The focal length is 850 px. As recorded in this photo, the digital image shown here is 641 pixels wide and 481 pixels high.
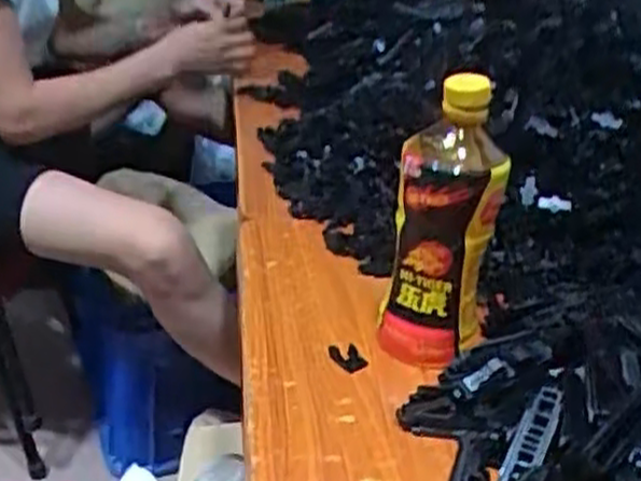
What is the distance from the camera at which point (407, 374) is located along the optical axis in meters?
0.592

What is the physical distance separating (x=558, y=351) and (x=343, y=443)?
6.51 inches

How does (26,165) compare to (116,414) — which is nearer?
(26,165)

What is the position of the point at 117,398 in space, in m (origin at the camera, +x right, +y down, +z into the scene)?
(-0.400, 0.312, 1.691)

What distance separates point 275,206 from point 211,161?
3.424ft

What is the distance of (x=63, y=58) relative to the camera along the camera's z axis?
58.67 inches

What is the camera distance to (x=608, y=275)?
695 mm

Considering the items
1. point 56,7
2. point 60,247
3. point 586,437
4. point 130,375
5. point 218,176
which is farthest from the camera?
point 218,176

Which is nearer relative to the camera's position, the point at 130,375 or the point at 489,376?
the point at 489,376

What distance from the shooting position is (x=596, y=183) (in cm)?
72.0

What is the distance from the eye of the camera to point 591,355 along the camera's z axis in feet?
1.786

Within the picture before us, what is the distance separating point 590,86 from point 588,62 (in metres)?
0.035

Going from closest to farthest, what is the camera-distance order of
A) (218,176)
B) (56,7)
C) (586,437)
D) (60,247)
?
(586,437) → (60,247) → (56,7) → (218,176)

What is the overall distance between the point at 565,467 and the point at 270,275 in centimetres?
30.3

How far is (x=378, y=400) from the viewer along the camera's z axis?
566 millimetres

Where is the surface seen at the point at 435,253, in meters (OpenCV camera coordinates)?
(0.077, 0.009, 0.562)

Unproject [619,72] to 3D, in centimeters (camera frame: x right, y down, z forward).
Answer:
(26.6, -14.9, 74.2)

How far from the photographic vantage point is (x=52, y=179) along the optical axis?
1035 millimetres

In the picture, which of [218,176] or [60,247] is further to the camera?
[218,176]

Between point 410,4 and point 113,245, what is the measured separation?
0.493 metres

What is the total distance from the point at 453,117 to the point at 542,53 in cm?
29.5

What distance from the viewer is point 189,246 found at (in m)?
1.090

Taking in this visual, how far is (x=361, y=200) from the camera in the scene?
813 millimetres
